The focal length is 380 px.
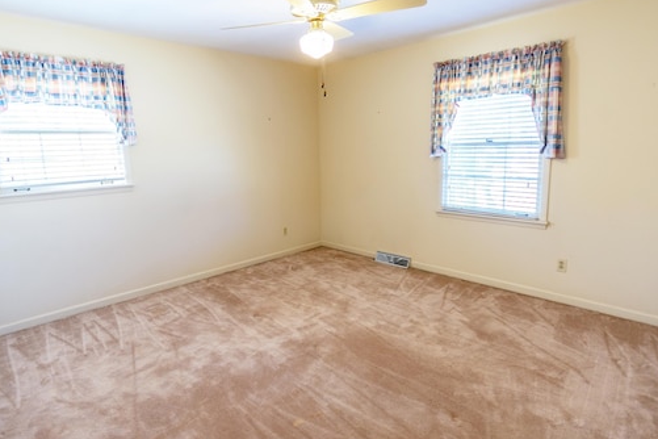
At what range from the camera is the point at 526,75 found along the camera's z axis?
327 centimetres

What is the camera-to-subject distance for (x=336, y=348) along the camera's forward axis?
2.74 metres

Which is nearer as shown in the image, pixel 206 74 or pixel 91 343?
pixel 91 343

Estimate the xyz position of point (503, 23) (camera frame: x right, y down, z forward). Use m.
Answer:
(1.53, -1.73, 3.38)

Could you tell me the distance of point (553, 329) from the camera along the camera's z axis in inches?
118

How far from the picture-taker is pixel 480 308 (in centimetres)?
338

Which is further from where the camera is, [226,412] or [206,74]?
[206,74]

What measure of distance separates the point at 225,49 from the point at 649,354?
4.38 meters

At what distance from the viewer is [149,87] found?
3.50 m

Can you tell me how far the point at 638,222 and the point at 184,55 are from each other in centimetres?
418

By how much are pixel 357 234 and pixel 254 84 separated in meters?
2.23

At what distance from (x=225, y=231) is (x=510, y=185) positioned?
298 cm

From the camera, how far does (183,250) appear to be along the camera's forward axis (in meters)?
3.97

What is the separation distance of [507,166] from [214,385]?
10.0ft

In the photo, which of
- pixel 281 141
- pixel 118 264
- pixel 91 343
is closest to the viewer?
pixel 91 343

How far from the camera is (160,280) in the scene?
12.6ft

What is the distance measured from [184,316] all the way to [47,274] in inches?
45.9

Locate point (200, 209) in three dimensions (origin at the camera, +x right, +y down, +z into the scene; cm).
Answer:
(-139, -11, 406)

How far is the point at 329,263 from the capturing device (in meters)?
4.66

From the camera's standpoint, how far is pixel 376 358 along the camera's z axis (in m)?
2.62

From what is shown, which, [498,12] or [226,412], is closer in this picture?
[226,412]

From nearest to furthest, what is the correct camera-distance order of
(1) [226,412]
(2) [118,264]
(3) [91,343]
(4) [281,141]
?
1. (1) [226,412]
2. (3) [91,343]
3. (2) [118,264]
4. (4) [281,141]

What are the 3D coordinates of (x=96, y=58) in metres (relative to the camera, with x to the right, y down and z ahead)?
(-1.99, -1.38, 3.16)
